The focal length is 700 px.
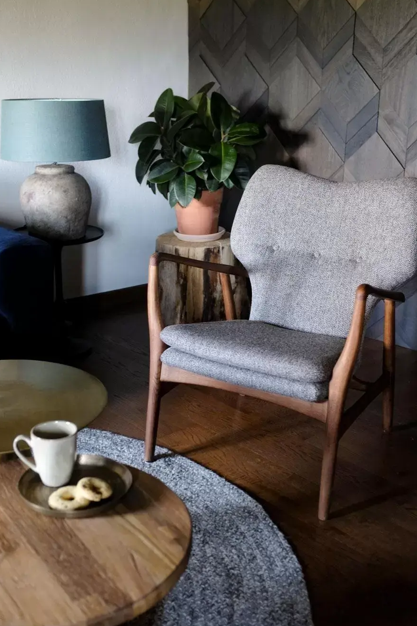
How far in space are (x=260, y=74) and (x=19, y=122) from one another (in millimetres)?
1393

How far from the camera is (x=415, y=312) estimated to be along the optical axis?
123 inches

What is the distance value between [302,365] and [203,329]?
0.39m

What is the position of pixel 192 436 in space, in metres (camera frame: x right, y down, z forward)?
(-0.06, 0.42, 2.36)

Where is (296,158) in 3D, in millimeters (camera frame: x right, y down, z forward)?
(432, -756, 3451)

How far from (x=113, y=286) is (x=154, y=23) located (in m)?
1.37

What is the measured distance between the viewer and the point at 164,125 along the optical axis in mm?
3167

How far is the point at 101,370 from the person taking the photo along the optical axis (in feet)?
9.49

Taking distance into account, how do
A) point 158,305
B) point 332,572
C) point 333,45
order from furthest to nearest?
point 333,45 > point 158,305 > point 332,572

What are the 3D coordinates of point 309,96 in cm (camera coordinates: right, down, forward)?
(47, -102, 333)

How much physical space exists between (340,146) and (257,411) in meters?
1.39

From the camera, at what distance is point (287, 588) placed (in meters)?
1.60

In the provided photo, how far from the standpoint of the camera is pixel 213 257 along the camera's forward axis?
299 cm

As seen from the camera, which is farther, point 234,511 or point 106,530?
point 234,511

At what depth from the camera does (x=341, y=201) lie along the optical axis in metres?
2.30

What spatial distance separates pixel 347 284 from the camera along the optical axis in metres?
2.26

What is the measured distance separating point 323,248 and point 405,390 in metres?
0.78

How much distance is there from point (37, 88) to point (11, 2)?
372 millimetres

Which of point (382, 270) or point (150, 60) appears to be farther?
point (150, 60)

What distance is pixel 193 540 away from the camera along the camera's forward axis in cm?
173

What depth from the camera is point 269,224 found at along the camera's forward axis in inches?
94.4

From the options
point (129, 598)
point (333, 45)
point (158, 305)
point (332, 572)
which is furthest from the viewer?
point (333, 45)

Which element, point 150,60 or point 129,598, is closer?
point 129,598
